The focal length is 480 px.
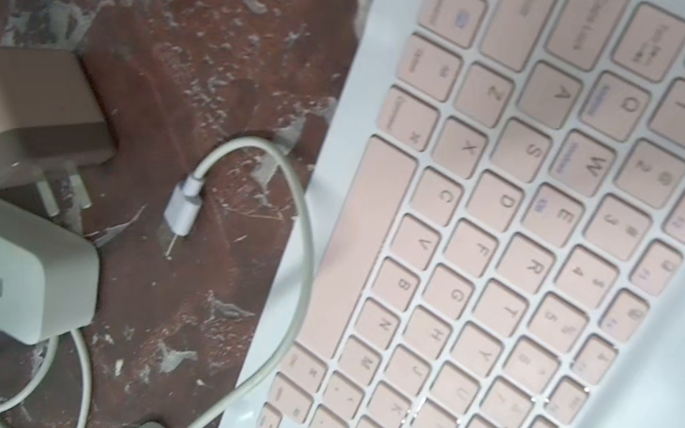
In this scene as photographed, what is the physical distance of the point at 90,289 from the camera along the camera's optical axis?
0.822 ft

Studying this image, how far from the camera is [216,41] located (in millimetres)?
189

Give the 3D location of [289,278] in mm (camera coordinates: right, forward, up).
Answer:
(-19, 194, -22)

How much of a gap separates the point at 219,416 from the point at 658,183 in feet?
0.67

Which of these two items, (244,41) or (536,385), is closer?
(536,385)

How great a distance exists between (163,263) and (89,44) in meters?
0.09

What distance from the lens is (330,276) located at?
184 millimetres

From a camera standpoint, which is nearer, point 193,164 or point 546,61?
point 546,61

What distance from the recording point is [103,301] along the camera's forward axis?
0.26 metres

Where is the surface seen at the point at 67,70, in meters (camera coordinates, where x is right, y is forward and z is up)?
(-0.110, 0.217, 0.056)

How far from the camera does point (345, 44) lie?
0.535 ft

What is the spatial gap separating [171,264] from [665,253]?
19.5 cm

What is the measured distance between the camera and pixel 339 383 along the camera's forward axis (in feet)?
0.63

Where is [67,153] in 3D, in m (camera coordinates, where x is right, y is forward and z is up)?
(-0.104, 0.207, 0.023)

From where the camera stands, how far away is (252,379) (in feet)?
0.68

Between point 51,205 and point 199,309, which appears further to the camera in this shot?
point 51,205

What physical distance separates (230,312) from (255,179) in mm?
58

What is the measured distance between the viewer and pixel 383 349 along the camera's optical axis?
179 millimetres

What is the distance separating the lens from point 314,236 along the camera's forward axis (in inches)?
7.20

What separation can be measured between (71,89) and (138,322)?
0.10m

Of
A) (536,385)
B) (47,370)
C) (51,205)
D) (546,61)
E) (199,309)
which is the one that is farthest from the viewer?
(47,370)

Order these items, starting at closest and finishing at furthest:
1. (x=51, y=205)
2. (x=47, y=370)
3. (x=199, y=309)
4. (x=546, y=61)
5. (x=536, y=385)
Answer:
1. (x=546, y=61)
2. (x=536, y=385)
3. (x=199, y=309)
4. (x=51, y=205)
5. (x=47, y=370)

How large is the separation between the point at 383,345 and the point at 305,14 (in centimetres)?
11.2
